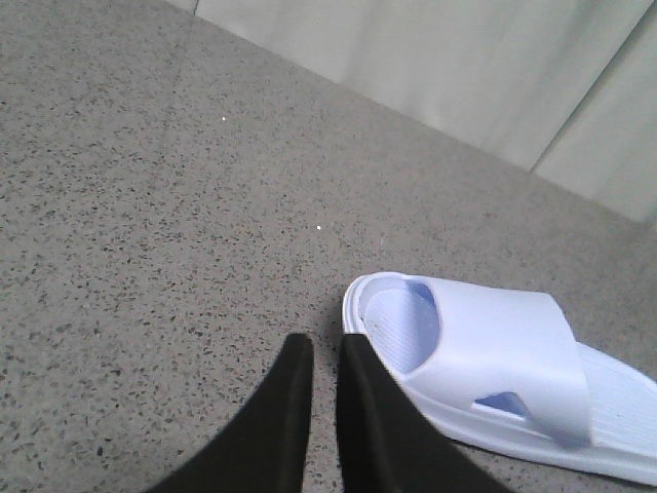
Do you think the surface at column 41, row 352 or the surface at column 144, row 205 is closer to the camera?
The surface at column 41, row 352.
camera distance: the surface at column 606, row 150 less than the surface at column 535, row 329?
Nope.
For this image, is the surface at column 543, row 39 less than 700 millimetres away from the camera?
Yep.
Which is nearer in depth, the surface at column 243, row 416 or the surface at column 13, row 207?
The surface at column 243, row 416.
